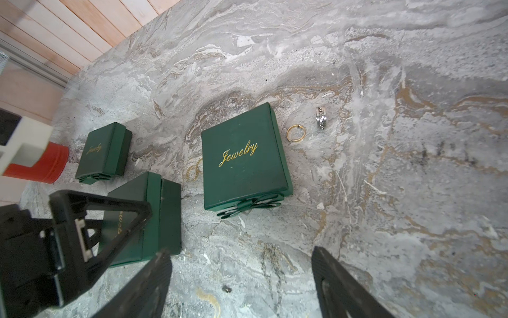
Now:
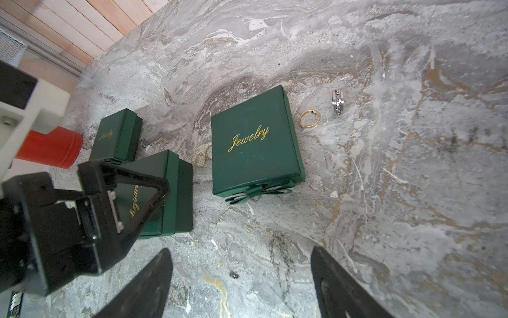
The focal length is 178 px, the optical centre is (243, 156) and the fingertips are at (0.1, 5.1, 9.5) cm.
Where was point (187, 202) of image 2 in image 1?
[171, 223]
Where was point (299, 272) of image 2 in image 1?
[290, 283]
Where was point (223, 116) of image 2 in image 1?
[213, 131]
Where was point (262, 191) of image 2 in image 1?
[252, 206]
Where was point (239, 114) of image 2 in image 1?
[228, 129]
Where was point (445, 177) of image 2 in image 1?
[418, 188]
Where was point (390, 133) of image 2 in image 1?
[369, 147]
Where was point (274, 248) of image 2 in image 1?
[265, 260]
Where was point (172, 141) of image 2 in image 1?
[163, 154]
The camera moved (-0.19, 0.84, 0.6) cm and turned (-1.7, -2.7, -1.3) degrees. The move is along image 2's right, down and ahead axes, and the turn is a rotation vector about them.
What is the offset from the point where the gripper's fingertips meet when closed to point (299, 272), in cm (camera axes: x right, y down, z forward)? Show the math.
In image 1: (290, 283)
Lens distortion: small
Corrected for the turn = (290, 283) rotated by (1.7, 2.7, 1.3) degrees = (295, 278)
Shift in y = 278 - 272 = 6 px, too small to triangulate
Estimated depth: about 15.1 cm
Right of the camera: about 4.8 cm
Down from the camera: about 9.2 cm
Offset = (right, down, depth) - fingertips = (4.8, 9.2, 15.1) - (0.1, 5.1, 9.5) = (4.7, 4.1, 5.6) cm
If I closed now, would that point be between the fingertips? no
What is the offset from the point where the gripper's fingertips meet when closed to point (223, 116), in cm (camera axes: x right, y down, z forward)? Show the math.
In image 1: (213, 131)
Lens distortion: small
Corrected for the turn = (213, 131) rotated by (1.7, 2.7, 1.3) degrees = (222, 125)
Shift in y = 125 - 116 = 9 px, too small to triangulate
Estimated depth: about 19.8 cm
Right of the camera: about -2.3 cm
Down from the camera: about -4.2 cm
Offset = (right, down, depth) - fingertips = (-2.3, -4.2, 19.8) - (0.1, 5.1, 9.5) = (-2.4, -9.3, 10.3) cm
If I closed now, would that point be between the fingertips? no
